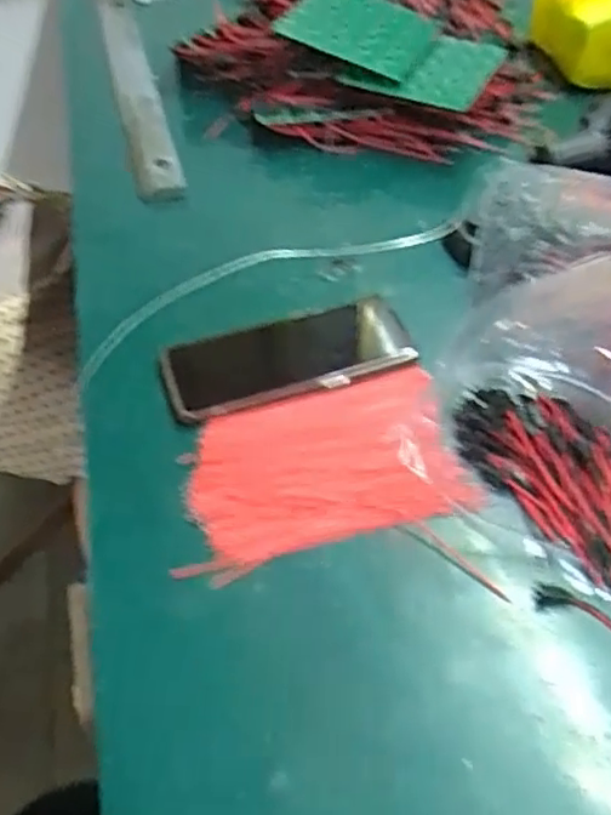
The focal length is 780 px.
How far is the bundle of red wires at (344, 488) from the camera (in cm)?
45.7
